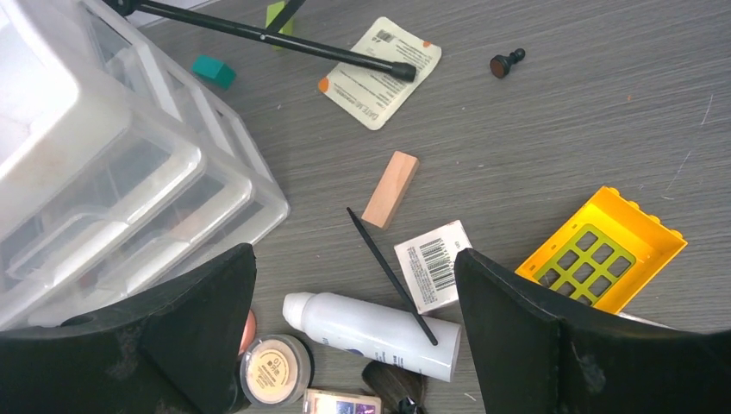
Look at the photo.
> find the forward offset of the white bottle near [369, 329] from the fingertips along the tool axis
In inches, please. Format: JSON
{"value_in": 1.4}
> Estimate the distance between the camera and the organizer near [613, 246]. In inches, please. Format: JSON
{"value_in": 11.4}
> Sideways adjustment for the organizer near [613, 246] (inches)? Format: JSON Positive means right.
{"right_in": 7.9}
